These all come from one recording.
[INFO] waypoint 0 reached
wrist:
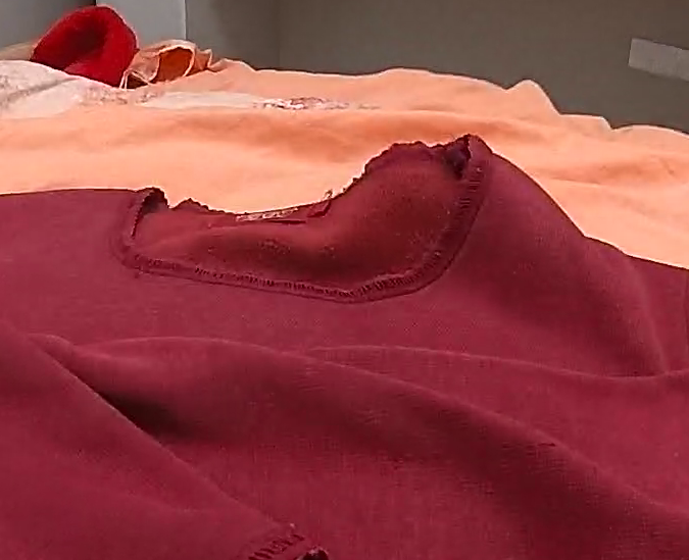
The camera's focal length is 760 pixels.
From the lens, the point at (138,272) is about 0.298 metres away.
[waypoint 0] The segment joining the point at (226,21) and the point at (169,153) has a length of 1.686 metres.
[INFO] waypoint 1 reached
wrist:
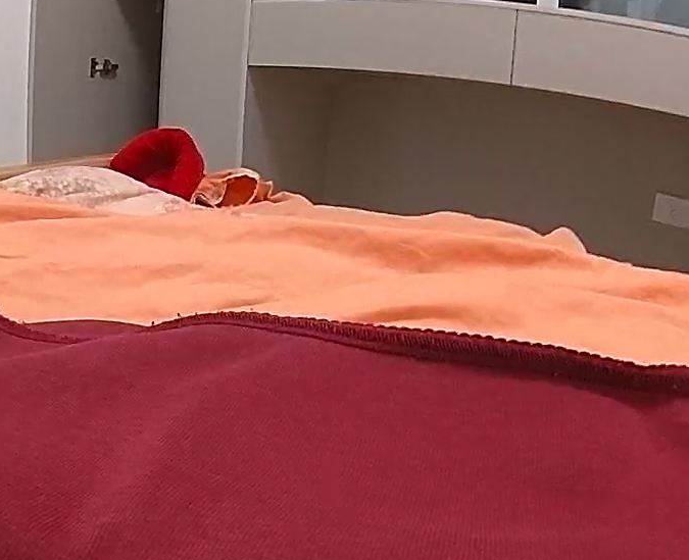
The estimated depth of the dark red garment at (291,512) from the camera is 0.186 metres.
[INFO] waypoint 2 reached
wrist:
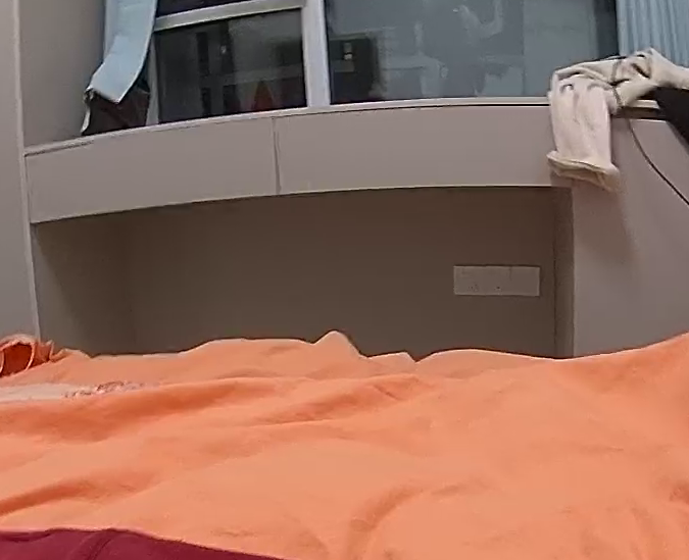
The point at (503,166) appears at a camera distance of 1.704 metres.
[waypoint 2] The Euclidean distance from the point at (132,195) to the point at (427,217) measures 0.859 metres.
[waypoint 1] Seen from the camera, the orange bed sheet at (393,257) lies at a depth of 0.563 metres.
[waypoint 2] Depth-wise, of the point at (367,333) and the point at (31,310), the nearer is the point at (31,310).
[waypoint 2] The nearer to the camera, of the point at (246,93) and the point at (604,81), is the point at (604,81).
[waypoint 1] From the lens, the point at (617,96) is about 1.654 metres away.
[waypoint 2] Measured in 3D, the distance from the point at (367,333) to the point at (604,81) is 1.038 metres.
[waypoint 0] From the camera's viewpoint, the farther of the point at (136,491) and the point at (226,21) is the point at (226,21).
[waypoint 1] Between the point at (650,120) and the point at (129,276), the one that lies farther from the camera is the point at (650,120).
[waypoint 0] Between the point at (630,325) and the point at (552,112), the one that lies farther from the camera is the point at (552,112).
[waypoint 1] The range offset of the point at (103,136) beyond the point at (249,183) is 0.877 metres.
